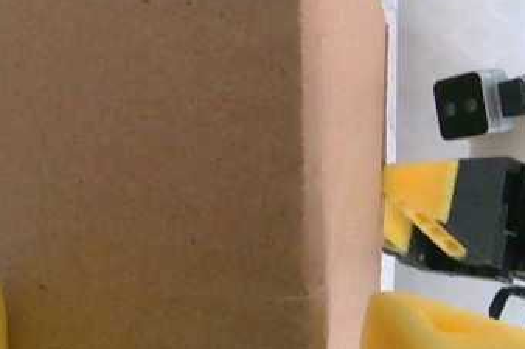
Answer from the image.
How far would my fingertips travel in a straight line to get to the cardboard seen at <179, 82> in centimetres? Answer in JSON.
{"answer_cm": 3.8}

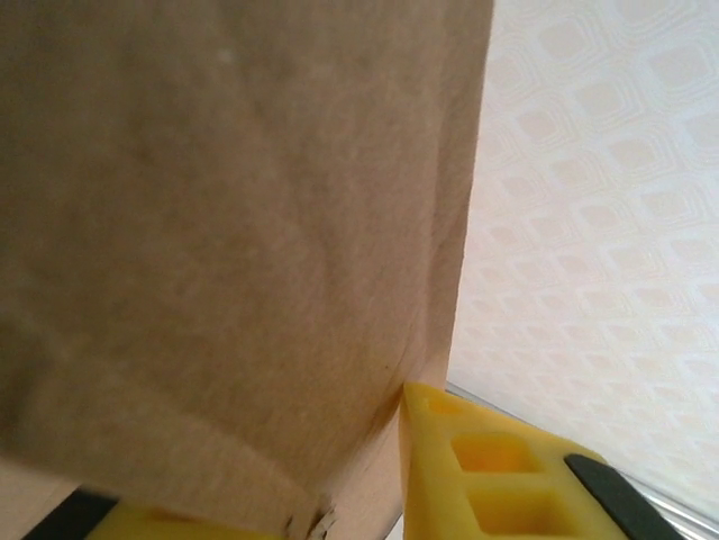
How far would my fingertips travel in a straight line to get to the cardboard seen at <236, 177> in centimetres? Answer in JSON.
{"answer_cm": 6.1}

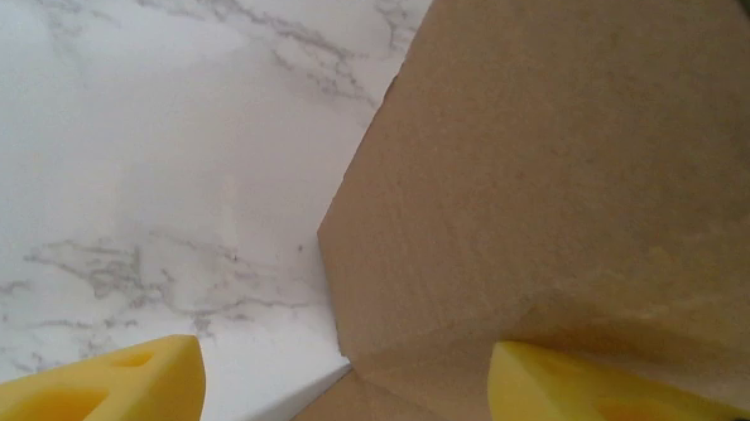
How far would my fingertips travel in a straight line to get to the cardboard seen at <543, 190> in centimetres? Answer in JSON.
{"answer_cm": 4.9}

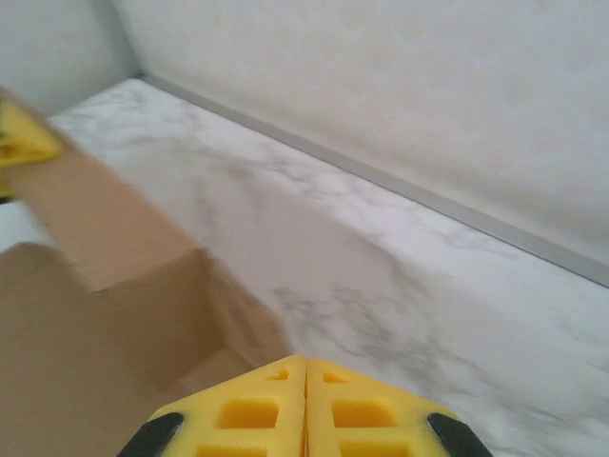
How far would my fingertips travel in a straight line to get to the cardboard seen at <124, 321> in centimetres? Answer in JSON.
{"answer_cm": 10.6}

